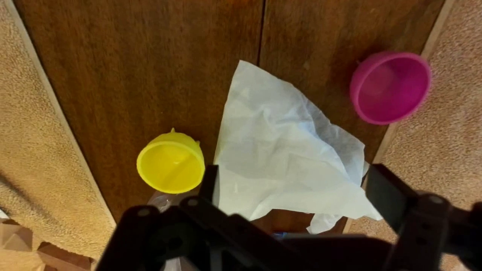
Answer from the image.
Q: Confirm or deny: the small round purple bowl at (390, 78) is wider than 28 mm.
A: Yes
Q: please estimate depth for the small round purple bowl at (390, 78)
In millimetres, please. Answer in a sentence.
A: The small round purple bowl at (390, 78) is at a depth of 235 mm.
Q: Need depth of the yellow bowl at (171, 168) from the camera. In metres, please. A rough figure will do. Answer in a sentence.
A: The camera is separated from the yellow bowl at (171, 168) by 0.27 m.
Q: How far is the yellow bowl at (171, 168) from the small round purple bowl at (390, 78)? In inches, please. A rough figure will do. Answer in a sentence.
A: Measured point to point, the yellow bowl at (171, 168) and the small round purple bowl at (390, 78) are 8 in apart.
